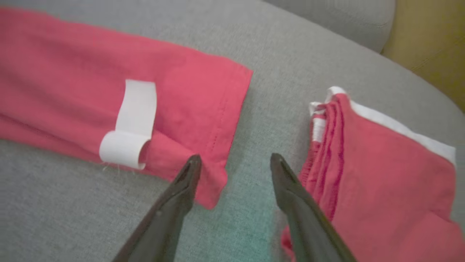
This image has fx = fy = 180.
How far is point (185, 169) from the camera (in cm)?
9.2
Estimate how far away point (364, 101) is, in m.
0.198
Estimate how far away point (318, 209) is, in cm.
6.9
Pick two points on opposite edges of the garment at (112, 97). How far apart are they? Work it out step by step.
Actual span ≈ 10.3 cm
Edges: (95, 162), (129, 34)
Span in pixels = √((129 − 95)² + (162 − 34)²) = 132 px
